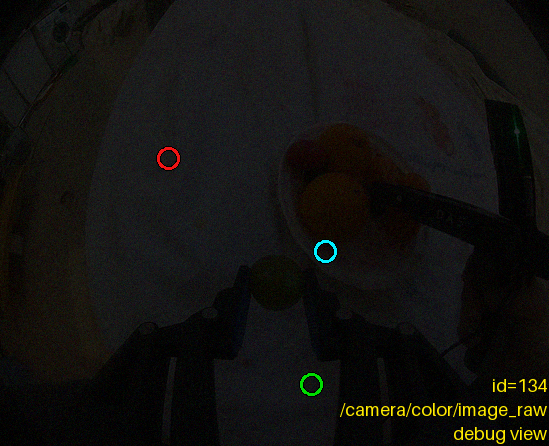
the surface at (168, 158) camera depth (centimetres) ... 17
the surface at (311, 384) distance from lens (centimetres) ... 15
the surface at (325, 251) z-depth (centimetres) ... 19
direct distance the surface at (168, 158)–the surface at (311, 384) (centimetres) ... 25
